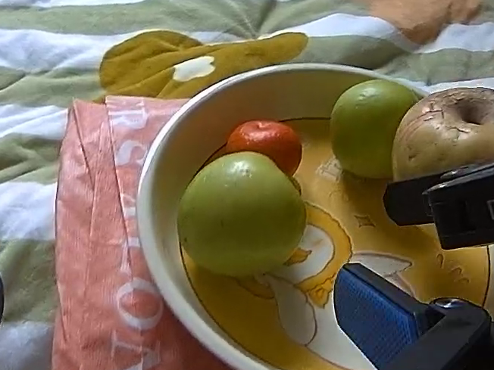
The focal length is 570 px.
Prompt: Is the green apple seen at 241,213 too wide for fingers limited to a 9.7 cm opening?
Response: no

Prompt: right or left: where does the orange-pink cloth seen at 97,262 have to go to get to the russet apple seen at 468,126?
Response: right

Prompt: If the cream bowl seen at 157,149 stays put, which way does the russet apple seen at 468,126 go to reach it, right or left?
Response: left

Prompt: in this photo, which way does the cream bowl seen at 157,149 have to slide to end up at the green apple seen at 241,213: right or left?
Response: right

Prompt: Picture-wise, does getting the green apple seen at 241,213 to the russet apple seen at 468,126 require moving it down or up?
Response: up

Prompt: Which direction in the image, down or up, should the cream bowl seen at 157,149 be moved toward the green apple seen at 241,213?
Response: down

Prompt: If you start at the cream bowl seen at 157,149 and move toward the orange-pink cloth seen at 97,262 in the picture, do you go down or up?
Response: down

